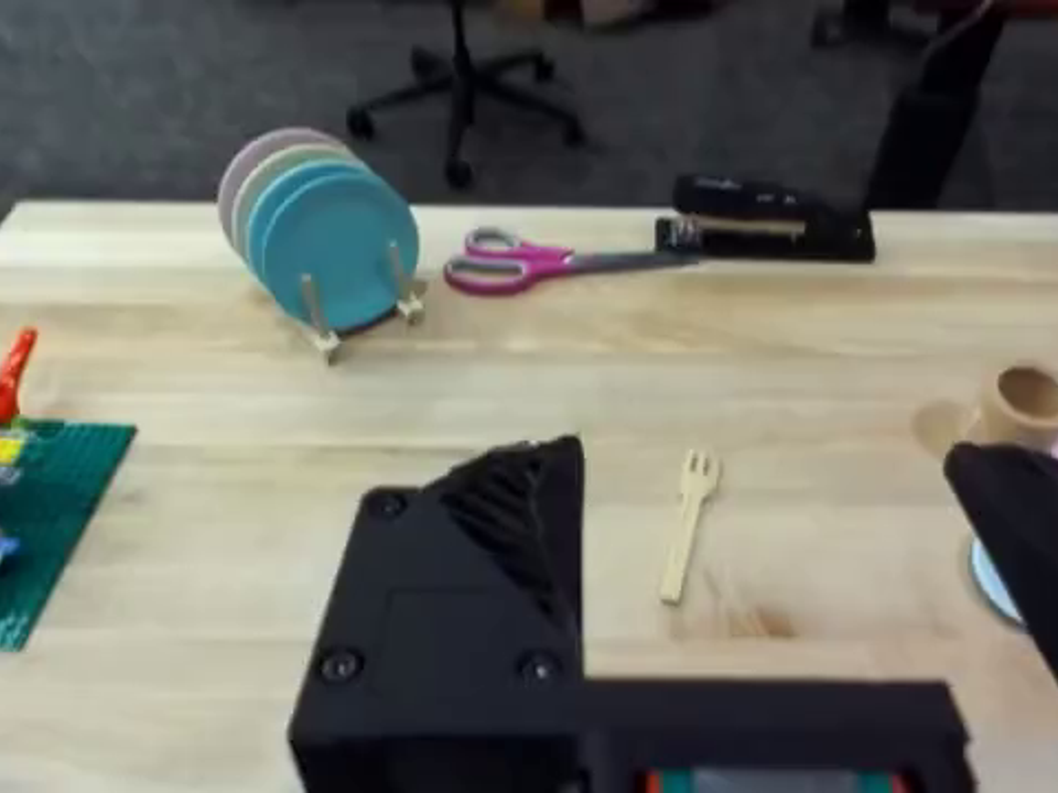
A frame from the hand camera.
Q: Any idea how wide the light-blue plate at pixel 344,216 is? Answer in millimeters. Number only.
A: 112
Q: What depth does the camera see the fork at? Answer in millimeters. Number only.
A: 534
